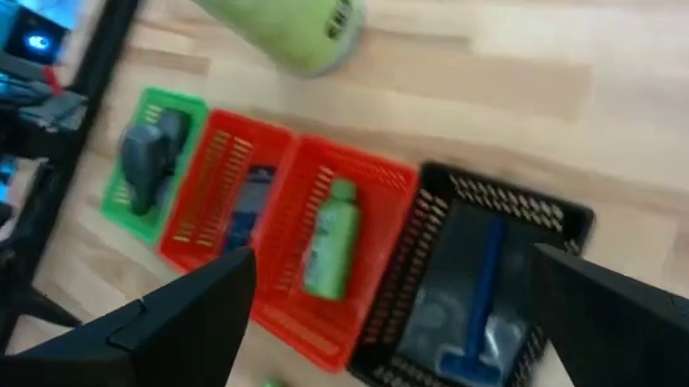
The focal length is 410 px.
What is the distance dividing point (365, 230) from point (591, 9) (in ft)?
0.80

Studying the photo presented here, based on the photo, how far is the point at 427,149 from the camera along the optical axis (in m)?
0.34

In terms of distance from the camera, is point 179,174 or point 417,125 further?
point 179,174

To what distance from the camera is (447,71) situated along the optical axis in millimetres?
345

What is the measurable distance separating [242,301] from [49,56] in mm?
2617

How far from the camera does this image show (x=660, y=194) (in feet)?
0.82

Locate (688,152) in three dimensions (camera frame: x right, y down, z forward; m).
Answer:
(0.219, -0.026, 0.247)

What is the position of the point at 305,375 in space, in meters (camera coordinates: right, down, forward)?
(-0.034, 0.157, 0.351)

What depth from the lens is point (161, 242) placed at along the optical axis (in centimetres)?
39.3

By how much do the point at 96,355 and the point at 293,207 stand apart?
0.965ft

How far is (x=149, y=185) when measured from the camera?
43.7cm

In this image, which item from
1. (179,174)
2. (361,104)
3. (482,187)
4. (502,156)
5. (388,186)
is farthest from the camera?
(179,174)

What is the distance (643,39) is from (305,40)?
0.851 ft

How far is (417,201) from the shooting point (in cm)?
28.1

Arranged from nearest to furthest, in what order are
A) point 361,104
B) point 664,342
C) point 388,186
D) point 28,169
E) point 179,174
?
point 664,342 → point 388,186 → point 361,104 → point 179,174 → point 28,169

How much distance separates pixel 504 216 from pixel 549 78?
0.11 meters

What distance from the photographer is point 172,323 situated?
0.228 feet

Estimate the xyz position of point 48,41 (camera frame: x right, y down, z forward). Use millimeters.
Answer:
(-1500, -768, 2122)

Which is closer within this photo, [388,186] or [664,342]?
[664,342]

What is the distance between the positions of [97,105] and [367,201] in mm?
483

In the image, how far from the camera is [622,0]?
0.935ft

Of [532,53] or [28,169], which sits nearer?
[532,53]

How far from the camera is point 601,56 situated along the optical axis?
285mm
